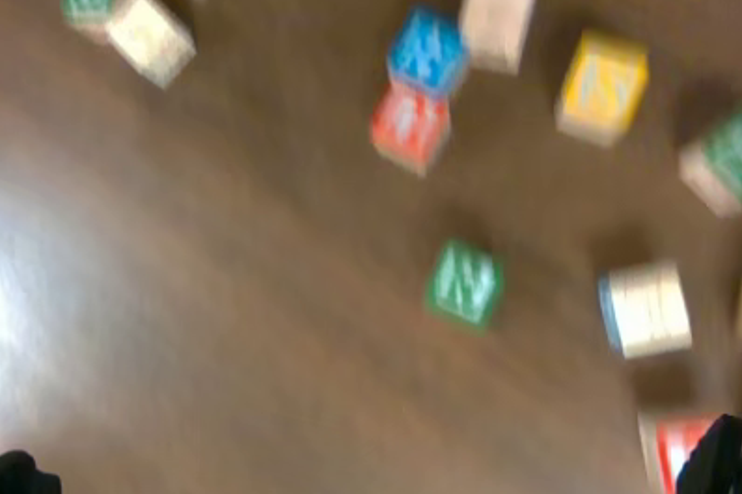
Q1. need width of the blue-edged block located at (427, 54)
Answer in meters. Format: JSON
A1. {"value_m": 0.04}

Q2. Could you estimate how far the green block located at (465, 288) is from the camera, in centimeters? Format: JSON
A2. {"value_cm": 29}

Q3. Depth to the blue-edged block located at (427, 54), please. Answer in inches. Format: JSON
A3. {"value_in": 12}

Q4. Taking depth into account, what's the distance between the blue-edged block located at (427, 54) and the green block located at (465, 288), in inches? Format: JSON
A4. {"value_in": 5}

